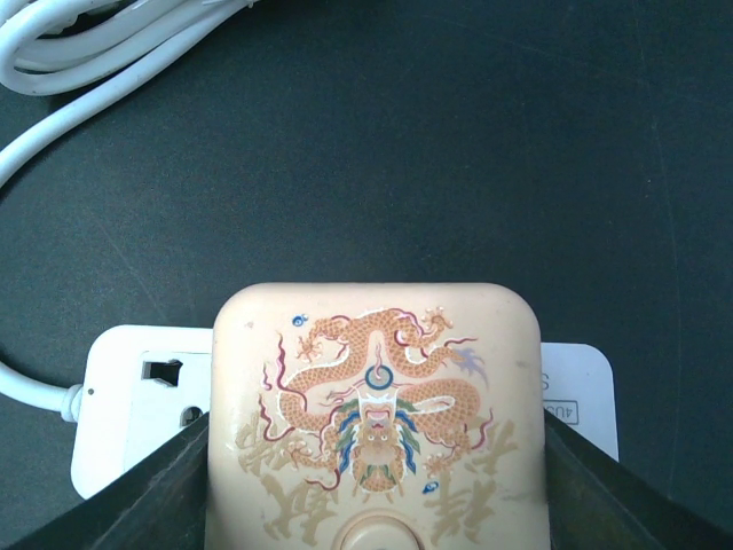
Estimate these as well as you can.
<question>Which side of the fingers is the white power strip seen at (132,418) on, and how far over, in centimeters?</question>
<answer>Left by 6.8cm</answer>
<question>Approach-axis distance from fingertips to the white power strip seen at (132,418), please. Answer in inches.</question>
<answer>0.9in</answer>
